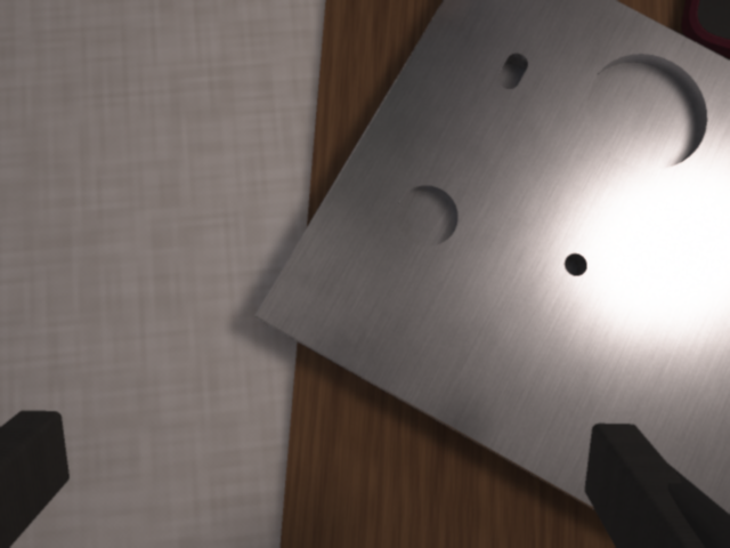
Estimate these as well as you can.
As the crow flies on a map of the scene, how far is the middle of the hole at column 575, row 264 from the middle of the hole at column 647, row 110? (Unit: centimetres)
6.1
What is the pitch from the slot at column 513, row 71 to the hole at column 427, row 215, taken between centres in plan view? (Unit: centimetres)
6.0
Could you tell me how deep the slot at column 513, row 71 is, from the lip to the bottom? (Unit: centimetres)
0.7
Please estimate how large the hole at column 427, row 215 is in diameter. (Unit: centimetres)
2.0
